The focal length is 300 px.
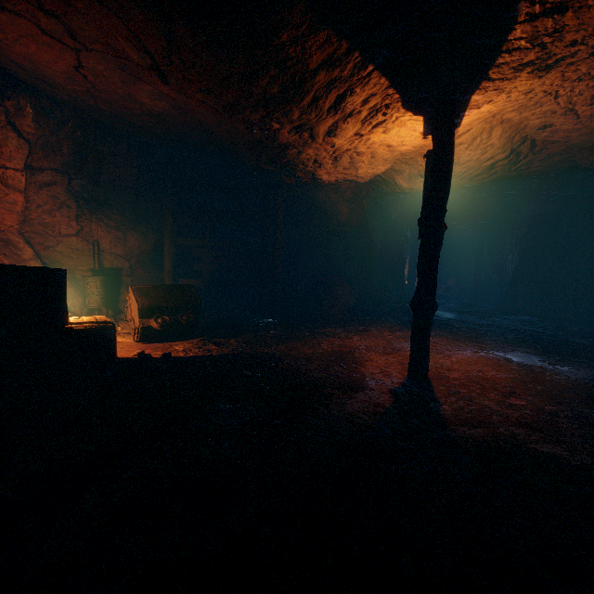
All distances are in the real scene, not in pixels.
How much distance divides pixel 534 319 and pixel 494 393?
10.0 metres

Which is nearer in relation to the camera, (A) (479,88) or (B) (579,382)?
(A) (479,88)

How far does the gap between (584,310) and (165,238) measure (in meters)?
16.9

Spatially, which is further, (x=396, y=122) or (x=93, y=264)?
(x=93, y=264)

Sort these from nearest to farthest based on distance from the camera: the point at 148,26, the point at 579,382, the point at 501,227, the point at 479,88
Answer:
the point at 148,26
the point at 479,88
the point at 579,382
the point at 501,227

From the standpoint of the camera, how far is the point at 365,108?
17.4 feet

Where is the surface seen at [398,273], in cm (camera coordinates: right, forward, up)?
(522, 1526, 122)

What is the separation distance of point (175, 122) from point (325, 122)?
3.72 m

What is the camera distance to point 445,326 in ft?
33.2

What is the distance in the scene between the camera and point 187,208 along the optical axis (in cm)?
1044

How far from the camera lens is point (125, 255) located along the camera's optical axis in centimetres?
942

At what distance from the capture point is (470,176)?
855cm

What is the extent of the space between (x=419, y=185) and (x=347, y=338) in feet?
17.1

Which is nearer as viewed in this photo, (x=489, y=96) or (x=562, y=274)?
(x=489, y=96)

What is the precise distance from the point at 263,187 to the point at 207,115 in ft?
16.0

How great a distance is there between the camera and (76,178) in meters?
8.14

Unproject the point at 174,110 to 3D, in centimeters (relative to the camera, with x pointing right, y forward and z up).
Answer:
(-253, 610, 382)

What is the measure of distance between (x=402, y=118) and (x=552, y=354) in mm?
6750

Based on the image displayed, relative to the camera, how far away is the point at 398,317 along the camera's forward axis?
11305mm

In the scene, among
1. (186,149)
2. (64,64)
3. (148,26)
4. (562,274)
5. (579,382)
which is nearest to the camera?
(148,26)

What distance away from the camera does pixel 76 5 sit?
3.42m

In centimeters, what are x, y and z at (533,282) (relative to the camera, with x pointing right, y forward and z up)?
(1048, 1317, 64)

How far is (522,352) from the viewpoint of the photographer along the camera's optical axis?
742 cm
